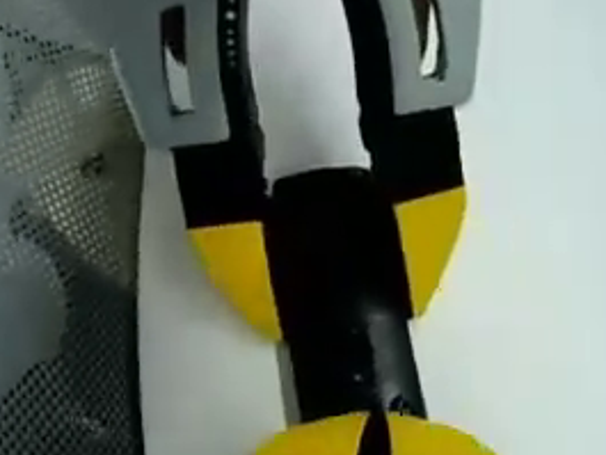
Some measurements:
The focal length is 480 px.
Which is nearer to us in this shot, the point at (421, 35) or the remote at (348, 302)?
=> The point at (421, 35)
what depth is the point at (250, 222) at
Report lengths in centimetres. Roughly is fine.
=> 13 centimetres
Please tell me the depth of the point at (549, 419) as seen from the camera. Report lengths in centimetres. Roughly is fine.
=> 14 centimetres
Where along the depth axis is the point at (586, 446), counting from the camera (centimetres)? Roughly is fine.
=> 13 centimetres
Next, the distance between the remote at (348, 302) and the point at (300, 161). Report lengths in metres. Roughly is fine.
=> 0.07 metres
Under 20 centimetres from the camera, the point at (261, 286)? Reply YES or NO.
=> YES
